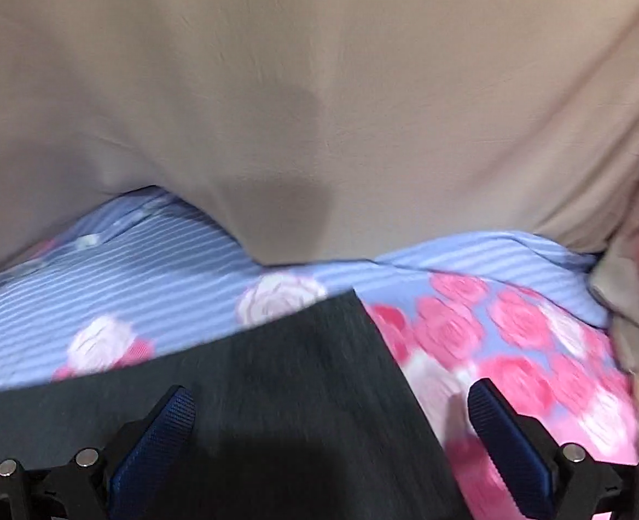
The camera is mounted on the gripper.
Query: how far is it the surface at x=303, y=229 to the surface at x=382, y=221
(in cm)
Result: approximately 3.6 cm
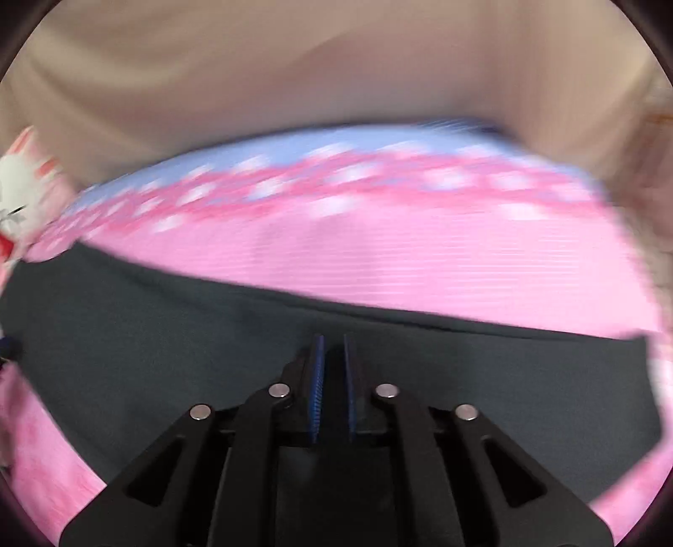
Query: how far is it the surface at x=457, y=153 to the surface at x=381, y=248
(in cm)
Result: approximately 18.7 cm
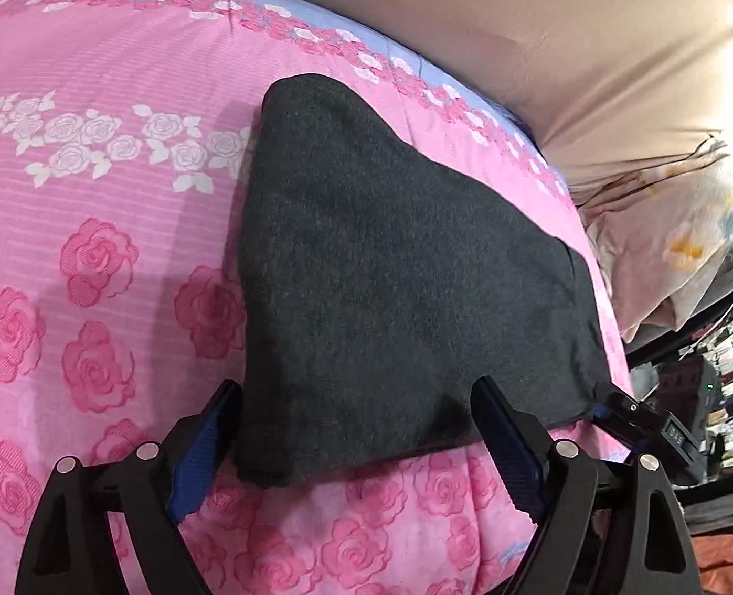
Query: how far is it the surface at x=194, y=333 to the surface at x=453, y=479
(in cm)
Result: approximately 14.7 cm
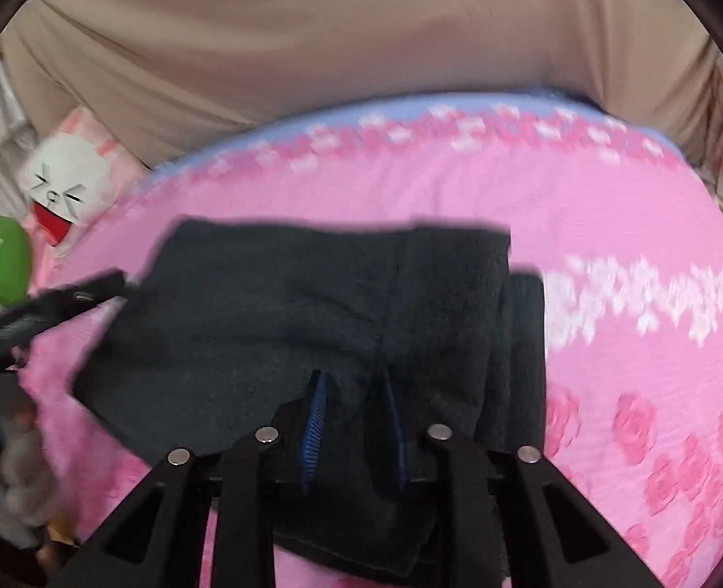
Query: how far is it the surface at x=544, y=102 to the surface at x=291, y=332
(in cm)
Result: approximately 49.2 cm
